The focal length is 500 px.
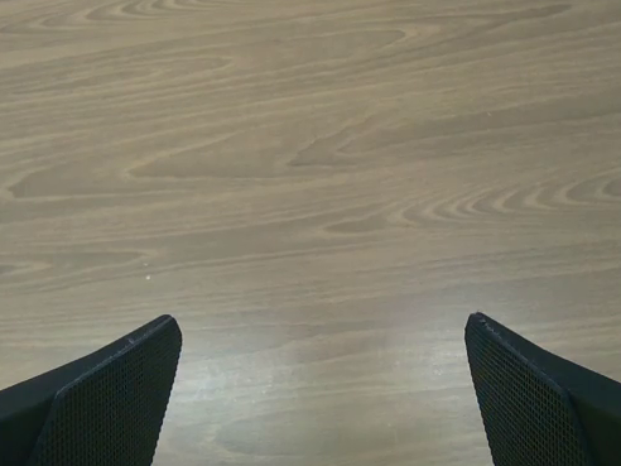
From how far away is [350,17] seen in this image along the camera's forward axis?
43.3 cm

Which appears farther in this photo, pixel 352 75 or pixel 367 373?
pixel 352 75

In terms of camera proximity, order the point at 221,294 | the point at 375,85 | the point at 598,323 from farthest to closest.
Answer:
the point at 375,85
the point at 221,294
the point at 598,323

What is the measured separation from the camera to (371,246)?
360 mm

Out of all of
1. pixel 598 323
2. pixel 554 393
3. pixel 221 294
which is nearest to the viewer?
pixel 554 393

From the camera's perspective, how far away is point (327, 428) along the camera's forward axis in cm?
32.2

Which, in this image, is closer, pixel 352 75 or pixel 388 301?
pixel 388 301

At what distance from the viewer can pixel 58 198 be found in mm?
420

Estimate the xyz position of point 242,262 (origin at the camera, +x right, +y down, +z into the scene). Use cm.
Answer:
(-5.0, 2.2, 37.3)

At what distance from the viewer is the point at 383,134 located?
389 millimetres

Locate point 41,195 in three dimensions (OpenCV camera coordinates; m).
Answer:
(-0.224, -0.031, 0.425)

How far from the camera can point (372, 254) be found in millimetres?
358

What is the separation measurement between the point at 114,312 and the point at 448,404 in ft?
0.826

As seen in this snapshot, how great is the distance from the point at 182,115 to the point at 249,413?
0.816ft

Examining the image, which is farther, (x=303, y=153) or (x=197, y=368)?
(x=303, y=153)

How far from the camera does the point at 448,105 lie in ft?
1.274

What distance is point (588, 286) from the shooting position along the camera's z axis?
1.063 ft

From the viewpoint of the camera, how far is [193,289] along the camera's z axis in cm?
37.2

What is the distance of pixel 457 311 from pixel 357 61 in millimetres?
221

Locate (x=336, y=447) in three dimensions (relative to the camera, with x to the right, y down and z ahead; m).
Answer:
(0.017, 0.141, 0.317)

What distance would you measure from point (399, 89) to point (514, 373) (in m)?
0.329

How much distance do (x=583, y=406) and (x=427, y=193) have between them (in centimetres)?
29.8

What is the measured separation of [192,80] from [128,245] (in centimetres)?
15.3
